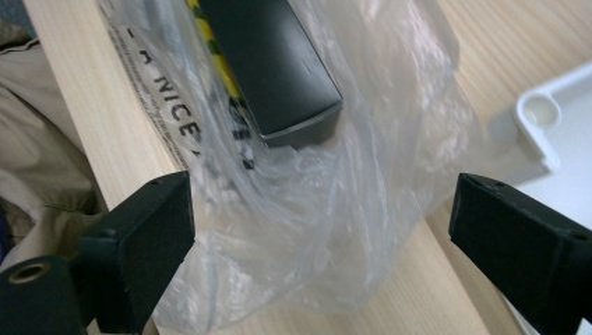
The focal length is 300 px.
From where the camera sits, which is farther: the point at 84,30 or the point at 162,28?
the point at 84,30

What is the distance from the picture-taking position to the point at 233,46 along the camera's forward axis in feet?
0.554

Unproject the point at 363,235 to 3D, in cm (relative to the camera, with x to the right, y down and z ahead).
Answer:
(4.5, 4.5, 20.0)

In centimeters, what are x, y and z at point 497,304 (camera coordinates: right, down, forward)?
(12.7, 8.7, 18.9)

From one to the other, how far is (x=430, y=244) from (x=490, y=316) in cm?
5.5

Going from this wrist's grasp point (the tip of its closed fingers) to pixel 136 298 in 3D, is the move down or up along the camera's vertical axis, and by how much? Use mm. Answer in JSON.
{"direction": "down", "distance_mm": 21}

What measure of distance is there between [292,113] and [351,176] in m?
0.071

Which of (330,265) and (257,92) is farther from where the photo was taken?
(330,265)

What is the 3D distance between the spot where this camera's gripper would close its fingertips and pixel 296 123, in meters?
0.056

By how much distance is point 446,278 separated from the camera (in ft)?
0.633

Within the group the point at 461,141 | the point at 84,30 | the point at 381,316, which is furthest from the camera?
the point at 84,30

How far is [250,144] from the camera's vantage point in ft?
0.580

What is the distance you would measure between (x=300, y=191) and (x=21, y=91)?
0.763 feet

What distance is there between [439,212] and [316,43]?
149 mm

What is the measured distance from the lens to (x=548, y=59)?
0.229 m

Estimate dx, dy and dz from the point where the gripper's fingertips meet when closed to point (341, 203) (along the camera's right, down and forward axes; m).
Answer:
(0.022, 0.018, 0.092)

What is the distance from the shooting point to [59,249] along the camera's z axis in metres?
0.202

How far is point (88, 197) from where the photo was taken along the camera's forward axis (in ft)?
0.806

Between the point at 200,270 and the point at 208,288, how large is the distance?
1.3 cm

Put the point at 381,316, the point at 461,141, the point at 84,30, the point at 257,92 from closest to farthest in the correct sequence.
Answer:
the point at 257,92, the point at 381,316, the point at 461,141, the point at 84,30

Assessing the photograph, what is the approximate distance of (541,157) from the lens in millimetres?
129

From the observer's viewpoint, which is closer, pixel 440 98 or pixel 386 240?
pixel 386 240

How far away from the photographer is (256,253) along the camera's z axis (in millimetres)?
198

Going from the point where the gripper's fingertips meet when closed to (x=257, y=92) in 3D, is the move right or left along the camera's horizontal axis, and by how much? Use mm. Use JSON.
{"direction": "left", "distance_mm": 29}

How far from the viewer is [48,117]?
0.238 meters

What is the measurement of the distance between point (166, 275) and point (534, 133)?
0.152 metres

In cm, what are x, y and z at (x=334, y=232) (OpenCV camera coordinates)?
(2.6, 4.3, 20.1)
